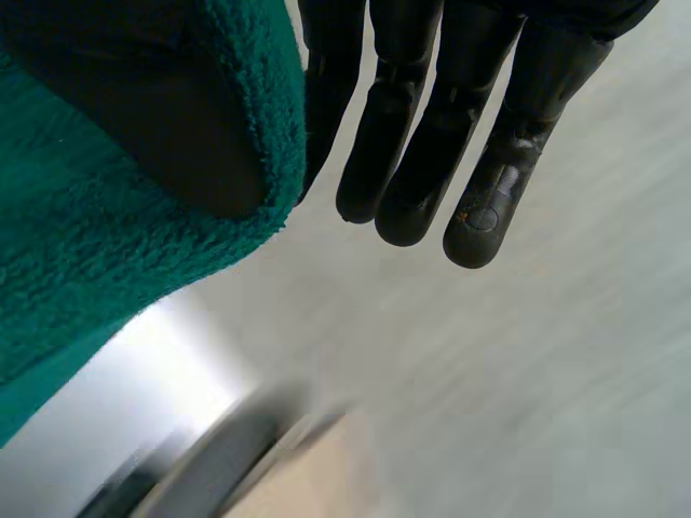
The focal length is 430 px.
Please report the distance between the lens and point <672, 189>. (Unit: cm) 52.6 centimetres.
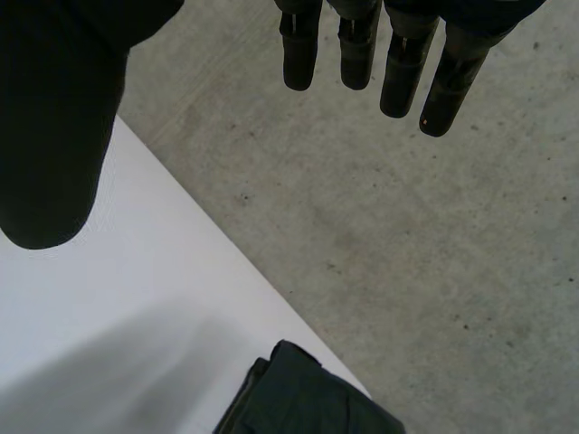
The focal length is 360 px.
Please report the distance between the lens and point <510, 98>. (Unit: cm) 57.5 centimetres.
